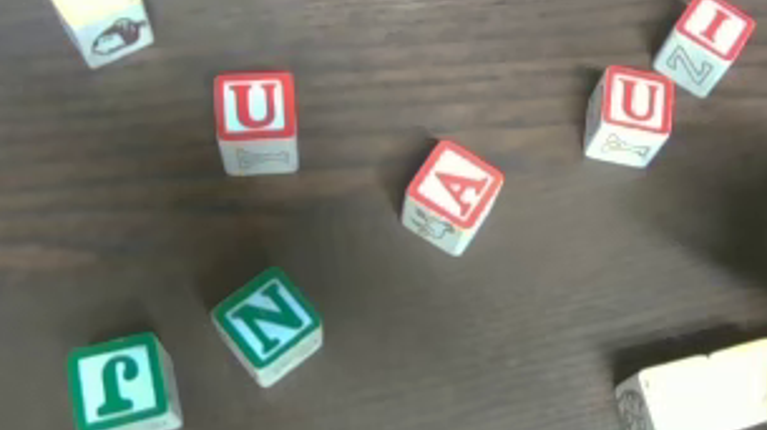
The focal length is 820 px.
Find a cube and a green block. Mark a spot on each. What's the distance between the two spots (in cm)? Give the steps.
Cube: at (121, 370), depth ~ 27.4 cm
Green block: at (267, 318), depth ~ 28.9 cm
Difference in the image plane ~ 4.8 cm
Depth difference = 28.9 - 27.4 = 1.5 cm
Distance = sqrt(difference in the image plane**2 + depth difference**2) = sqrt(4.8**2 + 1.5**2) = 5.0 cm
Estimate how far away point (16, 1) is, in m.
0.349
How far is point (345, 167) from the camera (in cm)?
34.7
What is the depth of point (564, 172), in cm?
36.3
